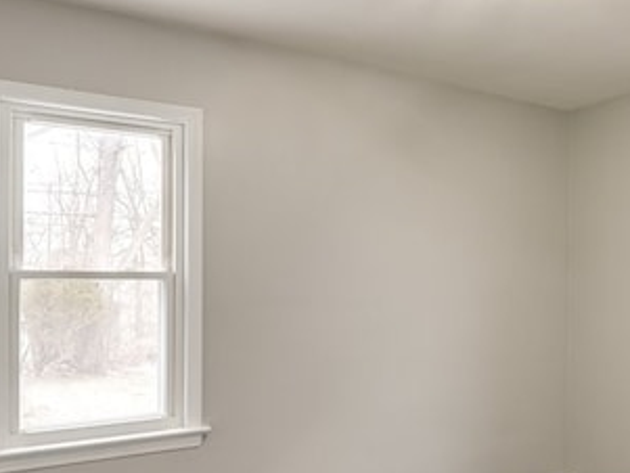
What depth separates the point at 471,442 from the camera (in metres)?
3.65

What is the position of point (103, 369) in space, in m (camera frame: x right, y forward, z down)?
(-0.91, 2.87, 0.60)

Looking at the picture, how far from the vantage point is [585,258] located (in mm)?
3988

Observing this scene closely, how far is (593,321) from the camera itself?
389cm

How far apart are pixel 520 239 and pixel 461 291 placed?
1.93 feet

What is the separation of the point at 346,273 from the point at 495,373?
1223mm

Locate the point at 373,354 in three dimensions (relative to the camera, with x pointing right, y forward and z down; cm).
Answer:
(33, 340, 65)

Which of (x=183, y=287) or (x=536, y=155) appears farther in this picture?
(x=536, y=155)

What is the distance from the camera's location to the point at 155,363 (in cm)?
298

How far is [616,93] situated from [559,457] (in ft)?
7.80

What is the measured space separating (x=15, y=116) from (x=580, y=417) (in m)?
3.56

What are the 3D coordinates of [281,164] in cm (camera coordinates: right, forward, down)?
(-15, 325, -35)

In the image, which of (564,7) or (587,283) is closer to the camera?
(564,7)

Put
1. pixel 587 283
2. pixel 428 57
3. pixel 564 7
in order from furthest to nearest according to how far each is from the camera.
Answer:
pixel 587 283 > pixel 428 57 > pixel 564 7

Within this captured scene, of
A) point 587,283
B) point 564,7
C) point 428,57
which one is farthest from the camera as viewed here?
point 587,283

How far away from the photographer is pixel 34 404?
2.73 meters

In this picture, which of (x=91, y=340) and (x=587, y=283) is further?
(x=587, y=283)

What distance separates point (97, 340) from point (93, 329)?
49 millimetres

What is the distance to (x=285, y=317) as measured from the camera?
3.19m

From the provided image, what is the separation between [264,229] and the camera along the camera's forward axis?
3174mm

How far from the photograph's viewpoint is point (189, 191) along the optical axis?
3.03 m

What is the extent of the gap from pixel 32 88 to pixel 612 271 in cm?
325

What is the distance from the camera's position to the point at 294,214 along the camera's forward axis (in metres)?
3.25
